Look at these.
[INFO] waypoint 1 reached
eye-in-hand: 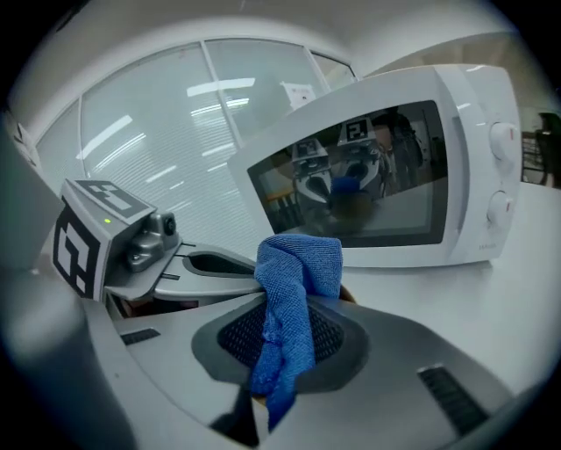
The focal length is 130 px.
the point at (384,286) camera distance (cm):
15
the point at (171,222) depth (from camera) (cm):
10
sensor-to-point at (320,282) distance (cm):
9
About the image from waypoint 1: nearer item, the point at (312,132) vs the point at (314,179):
point at (312,132)
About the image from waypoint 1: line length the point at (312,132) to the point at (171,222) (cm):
18
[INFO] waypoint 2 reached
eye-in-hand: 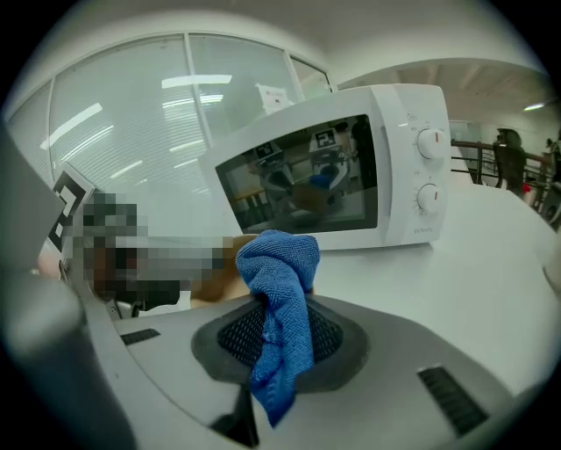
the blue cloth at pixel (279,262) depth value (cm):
9
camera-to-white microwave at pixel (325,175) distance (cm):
18
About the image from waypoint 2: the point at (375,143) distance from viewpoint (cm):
13
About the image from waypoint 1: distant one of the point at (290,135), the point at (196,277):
point at (290,135)
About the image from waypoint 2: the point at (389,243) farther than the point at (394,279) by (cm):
3
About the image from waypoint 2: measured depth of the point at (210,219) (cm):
77
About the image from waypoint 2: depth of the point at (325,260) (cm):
23
